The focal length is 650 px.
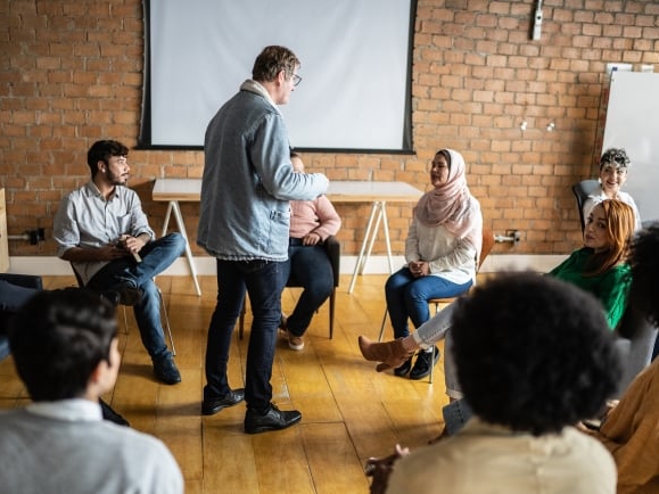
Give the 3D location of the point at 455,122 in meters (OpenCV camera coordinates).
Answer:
(0.94, -0.93, 4.84)

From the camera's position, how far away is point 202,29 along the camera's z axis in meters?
4.37

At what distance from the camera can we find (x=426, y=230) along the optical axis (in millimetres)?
3370

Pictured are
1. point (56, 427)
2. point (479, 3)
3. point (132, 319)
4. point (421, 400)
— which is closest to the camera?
point (56, 427)

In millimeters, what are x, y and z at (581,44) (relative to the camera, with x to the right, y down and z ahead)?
(1872, -1505, 4870)

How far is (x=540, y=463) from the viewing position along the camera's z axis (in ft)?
3.19

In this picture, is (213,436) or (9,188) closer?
(213,436)

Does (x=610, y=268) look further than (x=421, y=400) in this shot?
No

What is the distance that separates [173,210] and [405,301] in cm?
206

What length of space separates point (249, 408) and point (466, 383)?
1.75 metres

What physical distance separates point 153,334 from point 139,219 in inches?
24.6

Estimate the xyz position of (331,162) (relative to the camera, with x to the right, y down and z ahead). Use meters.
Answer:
(0.02, -0.62, 4.74)

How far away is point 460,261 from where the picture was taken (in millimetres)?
3255

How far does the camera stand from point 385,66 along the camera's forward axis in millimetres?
4651

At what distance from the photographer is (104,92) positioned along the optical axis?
172 inches

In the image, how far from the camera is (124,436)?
1015 millimetres

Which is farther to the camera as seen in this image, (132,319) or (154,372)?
(132,319)

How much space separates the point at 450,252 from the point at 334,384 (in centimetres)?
89

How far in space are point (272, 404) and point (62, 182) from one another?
104 inches

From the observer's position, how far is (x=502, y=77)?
190 inches

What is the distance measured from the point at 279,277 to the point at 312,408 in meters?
0.70

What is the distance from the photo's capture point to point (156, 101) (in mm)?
4434

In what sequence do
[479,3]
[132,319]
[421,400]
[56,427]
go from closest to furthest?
[56,427] < [421,400] < [132,319] < [479,3]
